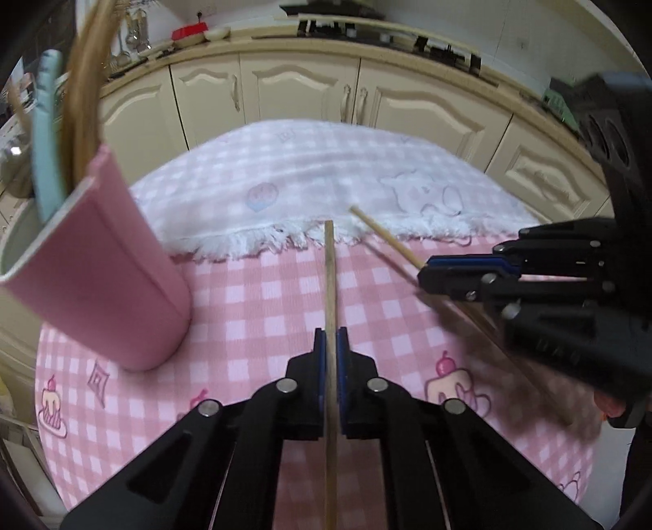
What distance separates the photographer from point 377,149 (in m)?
0.251

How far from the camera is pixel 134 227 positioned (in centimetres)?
8.4

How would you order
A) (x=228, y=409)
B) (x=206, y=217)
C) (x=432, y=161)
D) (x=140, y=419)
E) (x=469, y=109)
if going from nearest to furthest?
(x=228, y=409) → (x=140, y=419) → (x=206, y=217) → (x=432, y=161) → (x=469, y=109)

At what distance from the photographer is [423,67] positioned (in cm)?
41.1

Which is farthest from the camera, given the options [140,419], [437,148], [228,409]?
[437,148]

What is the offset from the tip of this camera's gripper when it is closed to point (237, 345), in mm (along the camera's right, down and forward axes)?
(-53, 7, 4)

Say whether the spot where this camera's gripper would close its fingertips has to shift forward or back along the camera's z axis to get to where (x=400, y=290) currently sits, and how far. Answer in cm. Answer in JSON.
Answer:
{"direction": "forward", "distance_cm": 3.1}

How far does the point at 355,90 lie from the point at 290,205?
1.866 ft

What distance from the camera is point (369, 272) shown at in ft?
0.548

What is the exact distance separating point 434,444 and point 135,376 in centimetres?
16.5

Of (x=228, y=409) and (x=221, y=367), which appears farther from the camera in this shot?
(x=221, y=367)

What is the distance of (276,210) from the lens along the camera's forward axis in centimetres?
18.9

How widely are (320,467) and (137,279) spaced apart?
0.418 feet

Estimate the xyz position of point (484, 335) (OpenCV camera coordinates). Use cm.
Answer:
(10.9, 4.4, 14.7)

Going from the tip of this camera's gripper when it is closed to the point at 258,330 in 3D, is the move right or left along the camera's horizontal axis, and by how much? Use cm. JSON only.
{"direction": "left", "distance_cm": 4.1}

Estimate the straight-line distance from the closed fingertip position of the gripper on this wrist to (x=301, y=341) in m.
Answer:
0.018

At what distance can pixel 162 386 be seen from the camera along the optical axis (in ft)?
0.375

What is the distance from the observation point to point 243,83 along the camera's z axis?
62.6cm

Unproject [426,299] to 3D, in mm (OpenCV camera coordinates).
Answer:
(66, 18, 159)

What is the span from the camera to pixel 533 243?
0.107m

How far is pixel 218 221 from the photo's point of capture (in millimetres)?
180

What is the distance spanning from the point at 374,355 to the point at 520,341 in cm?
8.4

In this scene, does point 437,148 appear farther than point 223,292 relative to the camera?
Yes

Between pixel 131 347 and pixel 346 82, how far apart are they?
71.9cm

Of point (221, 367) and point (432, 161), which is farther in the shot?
point (432, 161)

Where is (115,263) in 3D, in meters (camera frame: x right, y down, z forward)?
(-0.084, -0.004, 0.072)

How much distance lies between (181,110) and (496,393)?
4.223 feet
